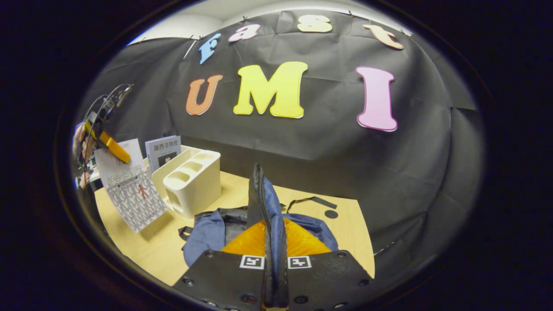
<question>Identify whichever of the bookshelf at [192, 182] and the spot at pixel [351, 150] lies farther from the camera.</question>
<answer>the spot at pixel [351, 150]</answer>
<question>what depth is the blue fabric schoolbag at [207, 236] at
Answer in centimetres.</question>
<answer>approximately 30.8 centimeters</answer>
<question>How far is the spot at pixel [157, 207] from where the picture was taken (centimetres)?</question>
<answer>approximately 30.0 centimeters</answer>
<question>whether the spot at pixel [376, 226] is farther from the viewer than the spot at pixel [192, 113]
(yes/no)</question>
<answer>no</answer>
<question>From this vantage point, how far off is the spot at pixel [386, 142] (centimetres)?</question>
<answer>approximately 40.1 centimeters</answer>
